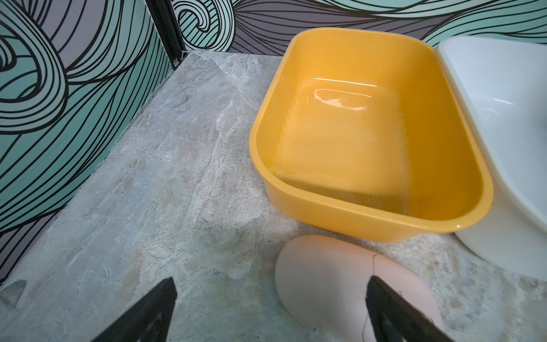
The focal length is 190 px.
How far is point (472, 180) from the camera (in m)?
0.125
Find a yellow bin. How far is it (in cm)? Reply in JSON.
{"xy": [367, 157], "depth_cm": 21.0}
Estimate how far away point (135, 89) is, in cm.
32.3
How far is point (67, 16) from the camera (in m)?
0.227
